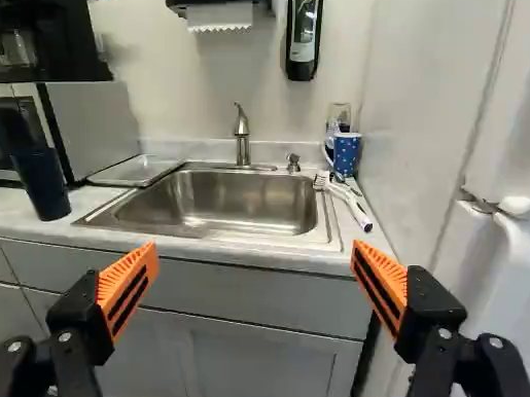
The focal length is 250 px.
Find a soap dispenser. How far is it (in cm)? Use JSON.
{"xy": [304, 22], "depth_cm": 74.8}
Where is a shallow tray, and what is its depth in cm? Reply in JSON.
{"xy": [137, 171], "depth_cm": 96.8}
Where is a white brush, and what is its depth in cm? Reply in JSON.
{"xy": [352, 205], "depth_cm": 60.6}
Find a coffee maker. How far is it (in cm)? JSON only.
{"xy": [42, 11], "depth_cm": 70.1}
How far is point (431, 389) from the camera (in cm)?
8.4
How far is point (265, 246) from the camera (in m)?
0.490
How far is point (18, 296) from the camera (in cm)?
69.1
